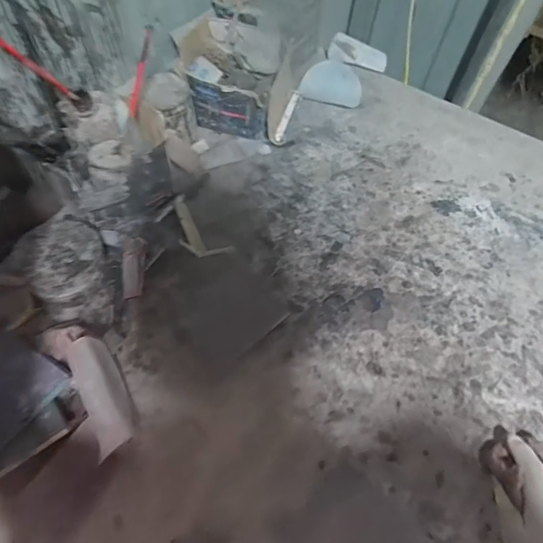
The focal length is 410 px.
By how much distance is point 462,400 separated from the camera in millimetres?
496

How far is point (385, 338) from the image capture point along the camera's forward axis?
53.6 cm

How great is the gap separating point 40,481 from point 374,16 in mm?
1344

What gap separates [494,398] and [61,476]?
1.639 feet

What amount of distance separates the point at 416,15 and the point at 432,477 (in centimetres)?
120.5

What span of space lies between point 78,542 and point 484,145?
802mm

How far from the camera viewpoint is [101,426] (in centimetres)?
40.3

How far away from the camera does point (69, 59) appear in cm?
55.1

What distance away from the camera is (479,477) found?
0.457 m

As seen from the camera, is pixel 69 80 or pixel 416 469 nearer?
pixel 416 469

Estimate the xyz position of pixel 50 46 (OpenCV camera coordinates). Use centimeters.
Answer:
(-28.0, -28.4, 51.9)

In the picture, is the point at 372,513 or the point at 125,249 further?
the point at 125,249

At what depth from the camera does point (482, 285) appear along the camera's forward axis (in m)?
0.580

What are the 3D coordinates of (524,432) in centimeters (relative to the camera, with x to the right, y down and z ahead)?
(29.9, 19.0, 48.5)

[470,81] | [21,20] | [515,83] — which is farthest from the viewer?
[515,83]

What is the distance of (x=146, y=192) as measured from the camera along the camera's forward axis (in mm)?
579

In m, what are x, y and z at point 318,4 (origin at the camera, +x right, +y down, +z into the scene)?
(0.082, -0.468, 0.717)

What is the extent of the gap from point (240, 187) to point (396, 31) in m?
0.917

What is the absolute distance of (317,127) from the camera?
73.1cm

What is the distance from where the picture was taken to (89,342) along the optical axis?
43.7cm

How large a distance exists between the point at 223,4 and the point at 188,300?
494 mm

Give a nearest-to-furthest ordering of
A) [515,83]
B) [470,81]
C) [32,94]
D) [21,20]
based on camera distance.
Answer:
[21,20] → [32,94] → [470,81] → [515,83]

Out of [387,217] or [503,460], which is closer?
[503,460]
